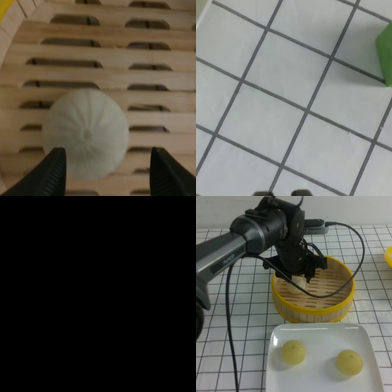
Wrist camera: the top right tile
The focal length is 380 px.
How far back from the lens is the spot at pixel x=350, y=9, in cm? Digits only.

27.6

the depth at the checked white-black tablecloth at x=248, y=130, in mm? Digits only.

253

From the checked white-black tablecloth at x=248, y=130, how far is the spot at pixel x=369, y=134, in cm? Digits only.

8.0

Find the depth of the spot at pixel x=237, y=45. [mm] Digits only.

264

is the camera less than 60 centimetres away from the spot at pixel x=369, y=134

Yes.

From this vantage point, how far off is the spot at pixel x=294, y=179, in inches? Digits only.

9.8

